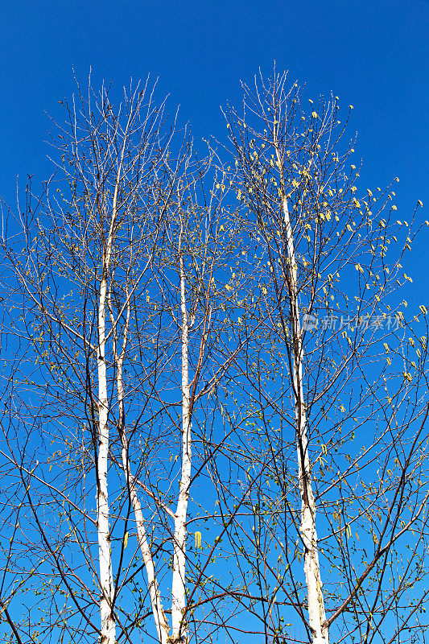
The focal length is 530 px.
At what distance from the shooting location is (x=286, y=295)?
366cm

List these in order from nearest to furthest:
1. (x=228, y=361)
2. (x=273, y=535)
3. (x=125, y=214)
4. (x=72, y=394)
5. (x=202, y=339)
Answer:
(x=273, y=535) → (x=202, y=339) → (x=228, y=361) → (x=72, y=394) → (x=125, y=214)

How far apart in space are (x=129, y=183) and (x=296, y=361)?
12.1 ft

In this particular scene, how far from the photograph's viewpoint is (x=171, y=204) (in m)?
6.44

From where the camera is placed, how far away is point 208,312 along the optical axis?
10.7 feet

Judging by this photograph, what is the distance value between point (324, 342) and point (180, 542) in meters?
2.34

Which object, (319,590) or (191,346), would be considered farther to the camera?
(191,346)

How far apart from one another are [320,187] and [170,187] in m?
2.02

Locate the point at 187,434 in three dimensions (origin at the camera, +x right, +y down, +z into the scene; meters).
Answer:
(-0.25, 1.06, 4.94)

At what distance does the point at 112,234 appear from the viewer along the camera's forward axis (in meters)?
5.70

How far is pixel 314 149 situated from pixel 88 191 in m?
2.21

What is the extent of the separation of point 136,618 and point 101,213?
3.00 m

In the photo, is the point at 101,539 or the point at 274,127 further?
the point at 274,127

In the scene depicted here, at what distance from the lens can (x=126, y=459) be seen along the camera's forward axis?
2514 mm

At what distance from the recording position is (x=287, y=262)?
10.8ft

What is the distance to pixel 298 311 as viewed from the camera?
335 centimetres

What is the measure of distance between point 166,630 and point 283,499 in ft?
6.55

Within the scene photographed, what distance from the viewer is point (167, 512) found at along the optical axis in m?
4.63

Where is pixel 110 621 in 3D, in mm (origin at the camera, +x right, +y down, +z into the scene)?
(-778, 2247, 3938)

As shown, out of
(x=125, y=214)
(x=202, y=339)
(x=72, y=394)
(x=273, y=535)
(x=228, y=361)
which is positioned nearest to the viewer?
(x=273, y=535)

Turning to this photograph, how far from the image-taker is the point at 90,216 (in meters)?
5.43

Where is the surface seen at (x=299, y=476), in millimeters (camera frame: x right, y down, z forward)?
(588, 1077, 3652)
